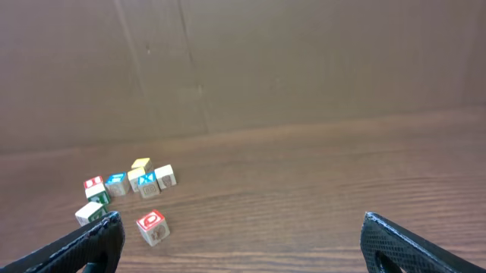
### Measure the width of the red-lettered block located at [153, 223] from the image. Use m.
Probably around 0.035 m.

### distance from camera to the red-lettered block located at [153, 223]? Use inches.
13.1 in from the camera.

